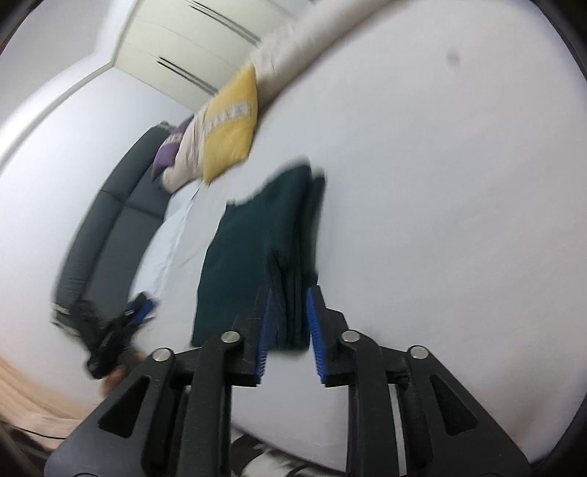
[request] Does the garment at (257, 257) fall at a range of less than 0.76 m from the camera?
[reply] Yes
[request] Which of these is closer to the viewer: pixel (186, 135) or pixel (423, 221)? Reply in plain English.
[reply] Of pixel (423, 221) and pixel (186, 135), the one nearer the lens is pixel (423, 221).
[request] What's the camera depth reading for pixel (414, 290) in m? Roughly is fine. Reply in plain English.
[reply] The z-distance from the camera to pixel (414, 290) is 0.16 m.
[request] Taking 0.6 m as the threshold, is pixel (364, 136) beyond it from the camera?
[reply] No
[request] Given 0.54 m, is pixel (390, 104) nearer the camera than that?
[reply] Yes
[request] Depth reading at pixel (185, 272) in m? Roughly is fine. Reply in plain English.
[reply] Looking through the camera, pixel (185, 272) is about 0.73 m away.
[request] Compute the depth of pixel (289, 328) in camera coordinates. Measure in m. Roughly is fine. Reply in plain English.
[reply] Pixel (289, 328) sits 0.23 m from the camera.
